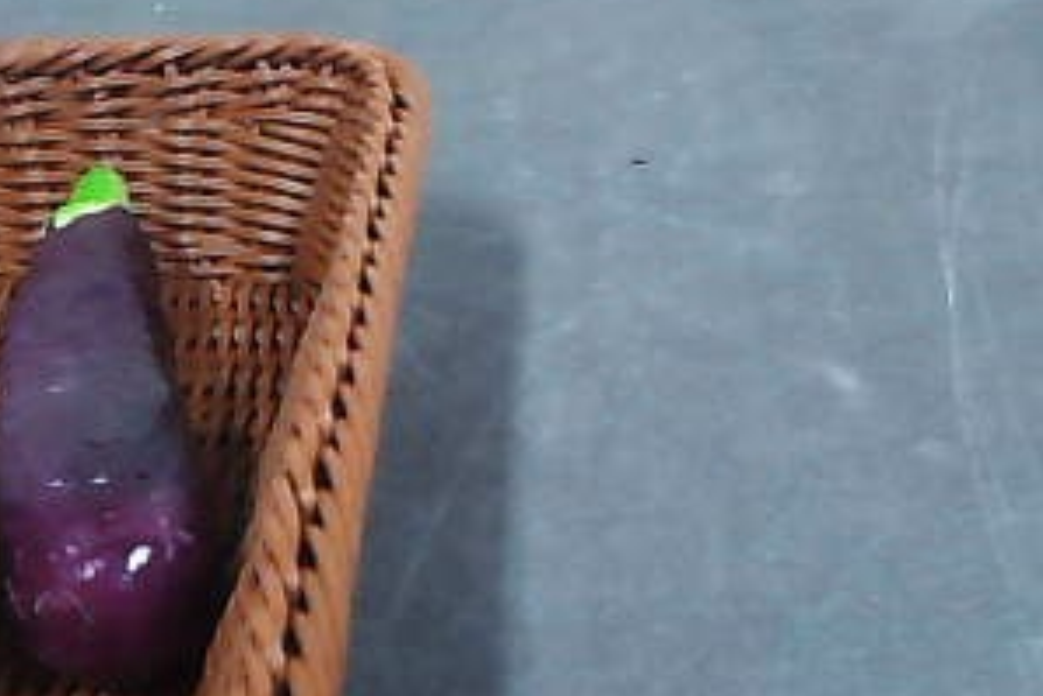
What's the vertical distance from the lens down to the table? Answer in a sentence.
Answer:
The camera is 21.1 cm above the table.
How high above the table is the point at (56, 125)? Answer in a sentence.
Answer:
The point at (56, 125) is 4.9 cm above the table.
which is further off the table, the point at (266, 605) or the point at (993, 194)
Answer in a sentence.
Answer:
The one that's higher is the point at (266, 605).
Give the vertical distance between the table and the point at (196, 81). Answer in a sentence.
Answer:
Measured up from the table, the point at (196, 81) is at 5.9 cm.
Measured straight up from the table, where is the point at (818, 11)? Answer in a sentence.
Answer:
The point at (818, 11) is 0.0 cm above the table.
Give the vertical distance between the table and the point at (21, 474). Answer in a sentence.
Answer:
Relative to the table, the height of the point at (21, 474) is 5.0 cm.
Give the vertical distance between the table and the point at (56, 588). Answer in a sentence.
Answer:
The point at (56, 588) is 4.6 cm above the table.
